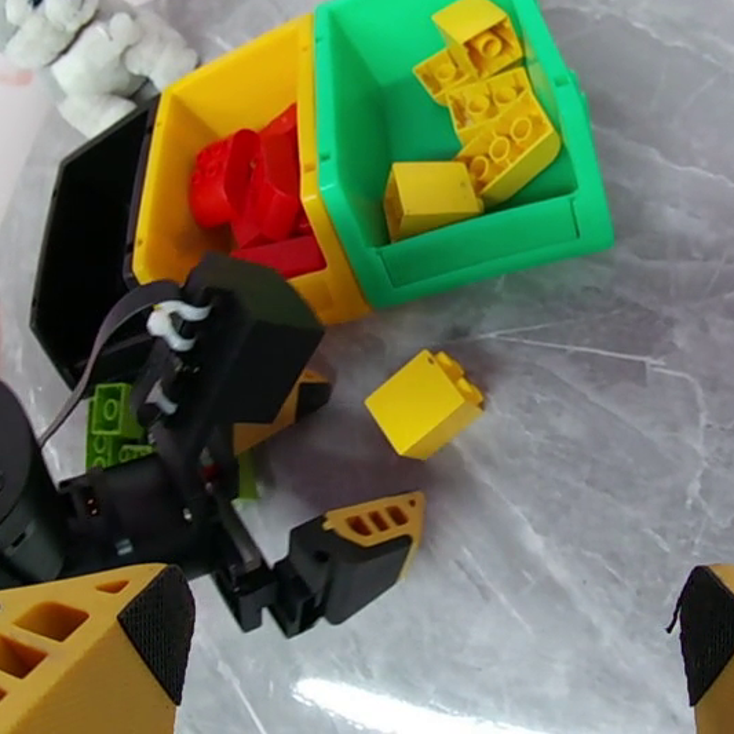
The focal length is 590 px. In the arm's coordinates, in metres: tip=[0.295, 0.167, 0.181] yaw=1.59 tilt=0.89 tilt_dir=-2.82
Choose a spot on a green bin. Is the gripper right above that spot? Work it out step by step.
Green bin: at (485, 252)
Spot straight below the gripper: (571, 553)
Offset right in the image ≈ -0.025 m
Offset up in the image ≈ 0.135 m
Image right, in the arm's axes = (cos(yaw), sin(yaw)) = (cos(1.59), sin(1.59)) = (-0.019, 1.000)
Image up, in the arm's axes = (-sin(yaw), cos(yaw)) = (-1.000, -0.019)
Move = offset right * image right + offset up * image up = -0.025 * (-0.019, 1.000) + 0.135 * (-1.000, -0.019) = (-0.135, -0.028) m
Target = tip + move = (0.295, 0.167) + (-0.135, -0.028) = (0.160, 0.139) m
Length of the move = sqrt((-0.135)^2 + (-0.028)^2) = 0.138 m
Lined up (within 0.02 m)? 0.138 >= 0.02, so no
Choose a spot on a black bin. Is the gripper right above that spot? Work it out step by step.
Black bin: at (72, 269)
Spot straight below the gripper: (571, 553)
Offset right in the image ≈ -0.326 m
Offset up in the image ≈ 0.179 m
Image right, in the arm's axes = (cos(yaw), sin(yaw)) = (cos(1.59), sin(1.59)) = (-0.019, 1.000)
Image up, in the arm's axes = (-sin(yaw), cos(yaw)) = (-1.000, -0.019)
Move = offset right * image right + offset up * image up = -0.326 * (-0.019, 1.000) + 0.179 * (-1.000, -0.019) = (-0.173, -0.329) m
Target = tip + move = (0.295, 0.167) + (-0.173, -0.329) = (0.122, -0.162) m
Length of the move = sqrt((-0.173)^2 + (-0.329)^2) = 0.372 m
Lined up (within 0.02 m)? 0.372 >= 0.02, so no
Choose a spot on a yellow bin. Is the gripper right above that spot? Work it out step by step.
Yellow bin: at (171, 159)
Spot straight below the gripper: (571, 553)
Offset right in the image ≈ -0.211 m
Offset up in the image ≈ 0.223 m
Image right, in the arm's axes = (cos(yaw), sin(yaw)) = (cos(1.59), sin(1.59)) = (-0.019, 1.000)
Image up, in the arm's axes = (-sin(yaw), cos(yaw)) = (-1.000, -0.019)
Move = offset right * image right + offset up * image up = -0.211 * (-0.019, 1.000) + 0.223 * (-1.000, -0.019) = (-0.219, -0.215) m
Target = tip + move = (0.295, 0.167) + (-0.219, -0.215) = (0.076, -0.048) m
Length of the move = sqrt((-0.219)^2 + (-0.215)^2) = 0.307 m
Lined up (within 0.02 m)? 0.307 >= 0.02, so no
